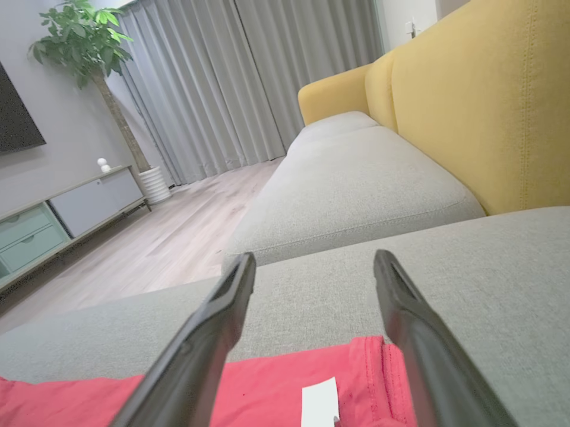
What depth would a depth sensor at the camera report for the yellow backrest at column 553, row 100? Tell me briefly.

0.38m or so.

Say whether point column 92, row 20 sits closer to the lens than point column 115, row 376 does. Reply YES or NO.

NO

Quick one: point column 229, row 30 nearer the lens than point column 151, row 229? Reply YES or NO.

NO

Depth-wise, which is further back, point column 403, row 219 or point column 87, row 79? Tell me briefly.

It would be point column 87, row 79.

